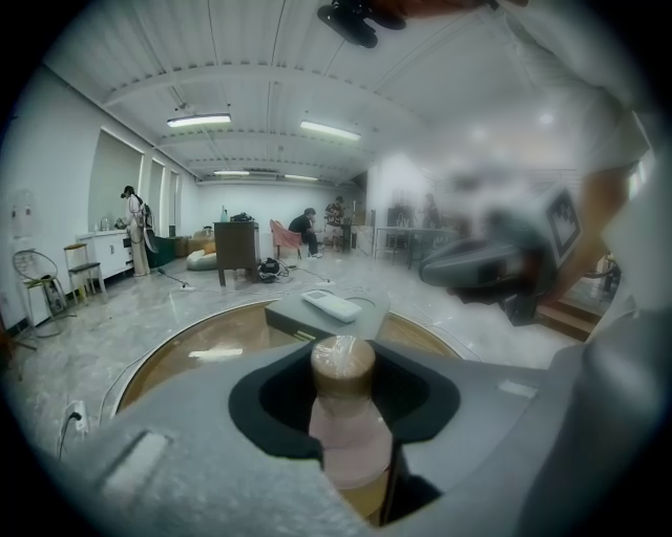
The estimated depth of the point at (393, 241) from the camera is 12.7 ft.
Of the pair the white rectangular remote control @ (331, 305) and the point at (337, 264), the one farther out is the point at (337, 264).
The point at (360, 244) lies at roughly 14.1 ft from the camera.
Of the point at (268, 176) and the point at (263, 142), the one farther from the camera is the point at (268, 176).
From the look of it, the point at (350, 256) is 13.4 ft from the camera.
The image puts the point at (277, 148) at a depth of 11.8 ft.
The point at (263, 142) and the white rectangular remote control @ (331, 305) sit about 15.3 ft from each other.
